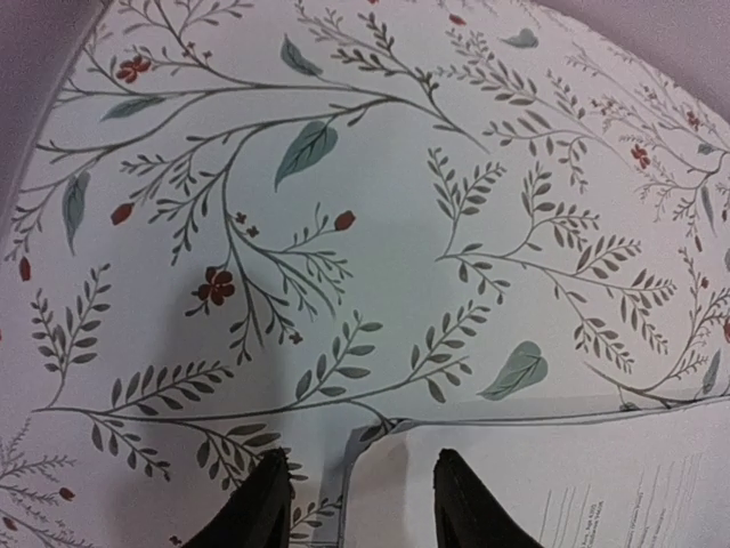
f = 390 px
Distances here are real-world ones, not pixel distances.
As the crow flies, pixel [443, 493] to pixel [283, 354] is 6.9cm.
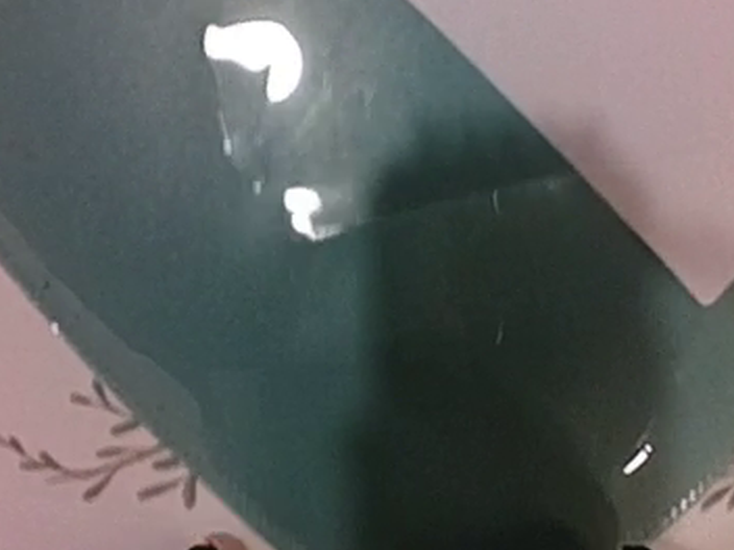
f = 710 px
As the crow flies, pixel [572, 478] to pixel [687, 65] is 6.2cm.
